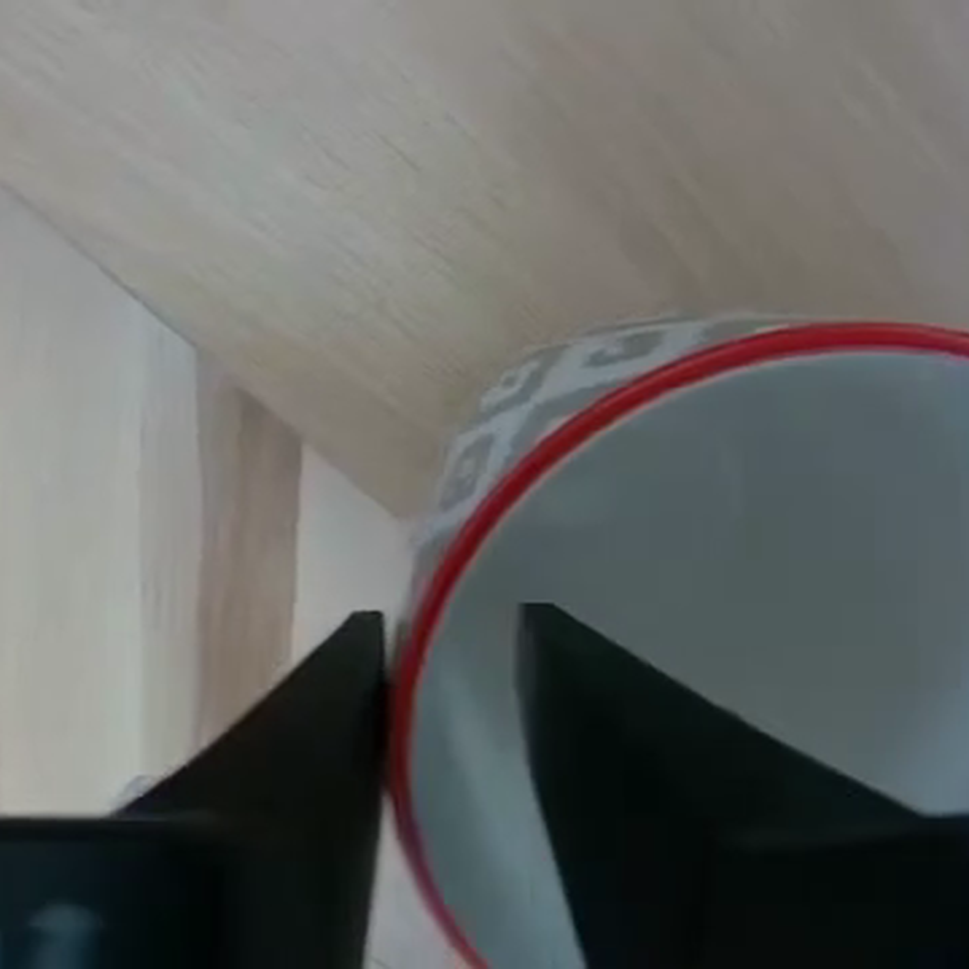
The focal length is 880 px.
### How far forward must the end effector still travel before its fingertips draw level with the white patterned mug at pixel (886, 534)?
I'd say 0.010 meters.

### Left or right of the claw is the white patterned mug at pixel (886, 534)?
For the white patterned mug at pixel (886, 534), it's right.

